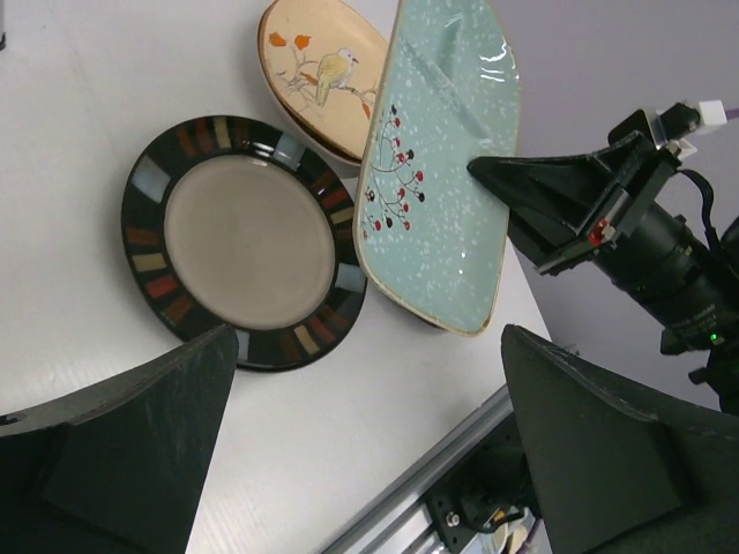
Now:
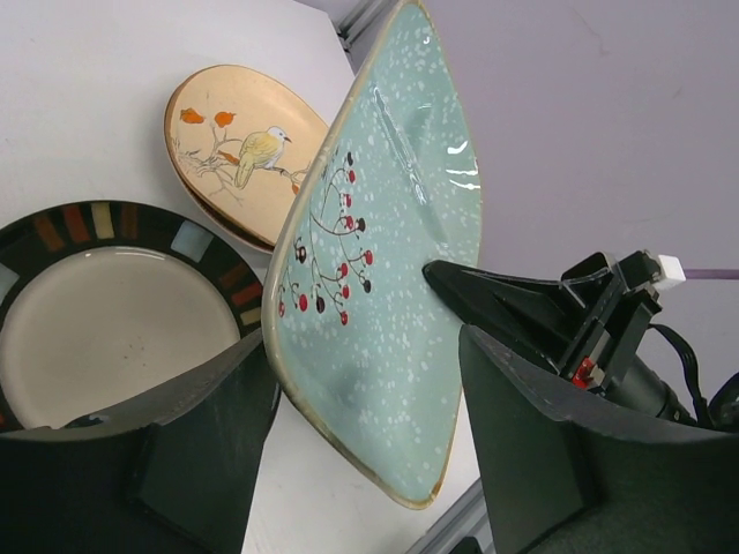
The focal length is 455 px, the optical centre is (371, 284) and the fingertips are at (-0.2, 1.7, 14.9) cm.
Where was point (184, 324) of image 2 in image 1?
[288, 222]
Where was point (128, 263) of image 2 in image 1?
[243, 169]
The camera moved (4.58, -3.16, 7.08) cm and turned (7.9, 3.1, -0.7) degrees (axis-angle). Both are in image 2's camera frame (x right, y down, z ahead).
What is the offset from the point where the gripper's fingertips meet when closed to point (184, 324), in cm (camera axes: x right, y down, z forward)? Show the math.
In image 1: (288, 222)
Lens distortion: small
Without the rotation = (288, 222) rotated by (-7.9, -3.1, 0.7) degrees = (264, 284)
Parallax in x = 264 − 184 = 80 px
Pixels from centre = 264 − 371 = -107 px
Depth = (focal length × move right − pixels from centre × move ahead) ÷ parallax = (455 × 4.58 − (-107) × 7.08) ÷ 80 = (2083.9 − (-757.56)) ÷ 80 = 2841.46 ÷ 80 = 35.5 cm
Right of the camera = (x − centre x) × depth ÷ focal length = (184 − 371) × 35.5 ÷ 455 = -14.6 cm
Down from the camera = (y − centre y) × depth ÷ focal length = (324 − 284) × 35.5 ÷ 455 = 3.1 cm
From the fingertips = (right, down, depth) − fingertips = (-14.6, 3.1, 35.5) − (-0.2, 1.7, 14.9) = (-14.4, 1.4, 20.6) cm
Between the fingers? no
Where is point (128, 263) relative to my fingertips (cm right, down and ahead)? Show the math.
In image 1: (243, 169)
Lens distortion: small
Without the rotation = (243, 169) rotated by (-7.9, -3.1, 0.7) degrees = (221, 231)
Parallax in x = 221 − 128 = 93 px
Pixels from centre = 221 − 371 = -150 px
Depth = (focal length × move right − pixels from centre × move ahead) ÷ parallax = (455 × 4.58 − (-150) × 7.08) ÷ 93 = (2083.9 − (-1062)) ÷ 93 = 3145.9 ÷ 93 = 33.8 cm
Right of the camera ≈ -18.2 cm
Down from the camera ≈ -1.6 cm
From the fingertips = (right, down, depth) − fingertips = (-18.2, -1.6, 33.8) − (-0.2, 1.7, 14.9) = (-18.0, -3.3, 18.9) cm
Between the fingers? no
